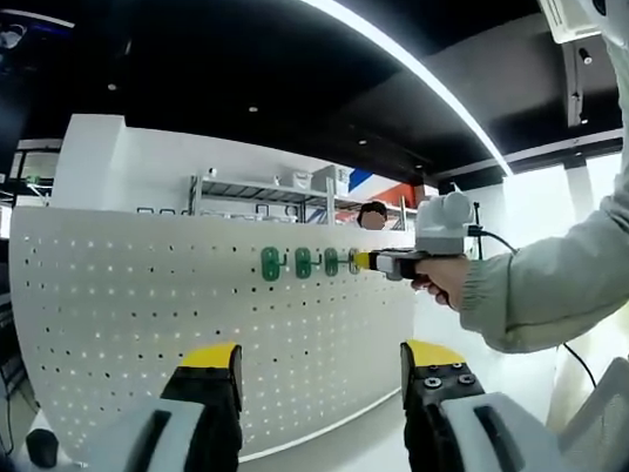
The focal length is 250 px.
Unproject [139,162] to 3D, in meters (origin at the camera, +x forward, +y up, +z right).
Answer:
(2.200, 0.808, -1.989)

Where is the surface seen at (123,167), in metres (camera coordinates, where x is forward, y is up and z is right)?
(2.086, 0.744, -2.135)

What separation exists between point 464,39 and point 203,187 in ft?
10.091

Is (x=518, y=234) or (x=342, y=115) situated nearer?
(x=342, y=115)

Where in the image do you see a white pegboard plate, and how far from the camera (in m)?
(115,318), 0.200 m

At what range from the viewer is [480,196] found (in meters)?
4.784

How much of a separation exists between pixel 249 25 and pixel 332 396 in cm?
242.5

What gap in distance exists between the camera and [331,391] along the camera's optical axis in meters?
0.361

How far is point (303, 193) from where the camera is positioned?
2.883 m

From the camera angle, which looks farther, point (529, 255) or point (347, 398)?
point (347, 398)

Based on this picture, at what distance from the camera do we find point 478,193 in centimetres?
485.8

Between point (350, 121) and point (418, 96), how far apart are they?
96.7 cm

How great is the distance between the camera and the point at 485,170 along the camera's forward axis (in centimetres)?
440.4

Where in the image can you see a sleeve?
[561,283]

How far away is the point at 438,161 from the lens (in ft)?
13.955

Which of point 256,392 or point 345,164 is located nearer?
point 256,392

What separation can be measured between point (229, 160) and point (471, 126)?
304.6 centimetres

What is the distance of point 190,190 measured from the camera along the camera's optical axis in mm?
2551

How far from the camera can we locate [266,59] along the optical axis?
1924 mm
